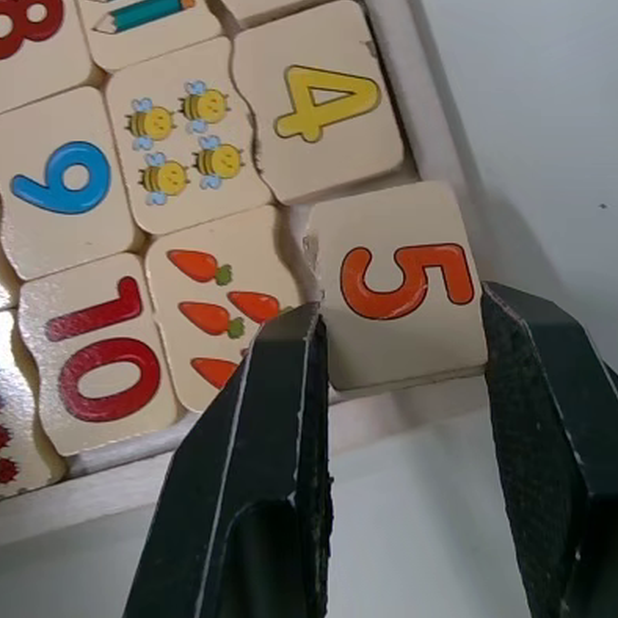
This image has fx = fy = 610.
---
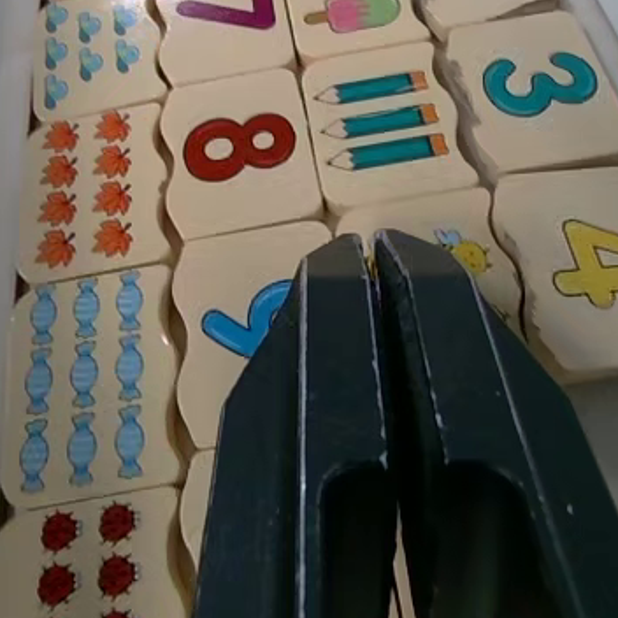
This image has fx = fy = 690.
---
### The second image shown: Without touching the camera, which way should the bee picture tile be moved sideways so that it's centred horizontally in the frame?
right

